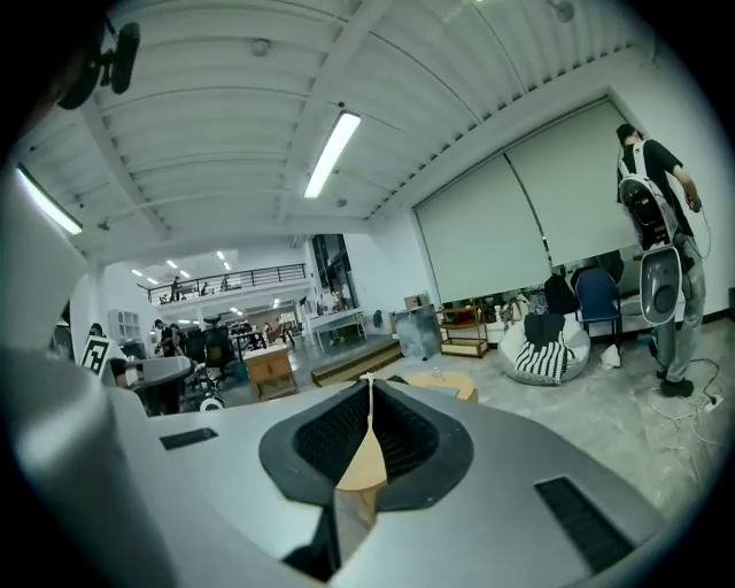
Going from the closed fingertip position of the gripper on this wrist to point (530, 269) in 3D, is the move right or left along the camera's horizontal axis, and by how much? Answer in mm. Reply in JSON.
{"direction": "right", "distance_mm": 2063}

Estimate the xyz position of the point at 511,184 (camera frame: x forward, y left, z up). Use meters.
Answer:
(1.674, -1.863, 1.457)

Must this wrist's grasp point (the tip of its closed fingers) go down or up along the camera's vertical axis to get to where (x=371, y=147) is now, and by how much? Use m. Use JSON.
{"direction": "up", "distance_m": 1.896}

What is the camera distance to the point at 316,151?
164.2 centimetres

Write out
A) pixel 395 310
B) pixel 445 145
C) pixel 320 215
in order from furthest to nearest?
pixel 395 310 > pixel 320 215 > pixel 445 145

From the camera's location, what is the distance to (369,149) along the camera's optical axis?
1.824 metres

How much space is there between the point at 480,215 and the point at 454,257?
773mm

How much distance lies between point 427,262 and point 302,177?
2.398 meters

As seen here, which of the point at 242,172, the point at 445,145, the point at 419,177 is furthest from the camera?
the point at 419,177

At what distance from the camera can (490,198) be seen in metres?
1.951

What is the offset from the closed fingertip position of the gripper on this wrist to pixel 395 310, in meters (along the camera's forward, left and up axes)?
(3.653, -0.566, -0.296)

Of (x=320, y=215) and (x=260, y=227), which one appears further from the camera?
(x=320, y=215)

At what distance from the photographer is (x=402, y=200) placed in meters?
2.895

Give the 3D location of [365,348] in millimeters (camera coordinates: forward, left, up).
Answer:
(3290, 84, -1048)

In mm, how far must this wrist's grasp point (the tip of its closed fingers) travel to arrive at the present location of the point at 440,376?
1149

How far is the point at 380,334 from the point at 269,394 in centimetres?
266.6

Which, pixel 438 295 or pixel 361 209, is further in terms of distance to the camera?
pixel 361 209

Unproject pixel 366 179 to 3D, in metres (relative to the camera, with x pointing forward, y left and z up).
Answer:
(2.433, 0.050, 1.807)

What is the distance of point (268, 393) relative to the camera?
2230mm

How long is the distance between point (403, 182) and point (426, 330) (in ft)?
8.361

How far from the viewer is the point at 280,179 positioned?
1922mm

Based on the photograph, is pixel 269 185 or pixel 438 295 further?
pixel 438 295

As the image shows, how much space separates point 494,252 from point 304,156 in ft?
9.055

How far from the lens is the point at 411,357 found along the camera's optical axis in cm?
274.8

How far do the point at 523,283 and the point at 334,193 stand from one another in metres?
3.088

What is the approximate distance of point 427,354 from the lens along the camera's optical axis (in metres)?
2.555

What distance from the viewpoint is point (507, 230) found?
1895mm
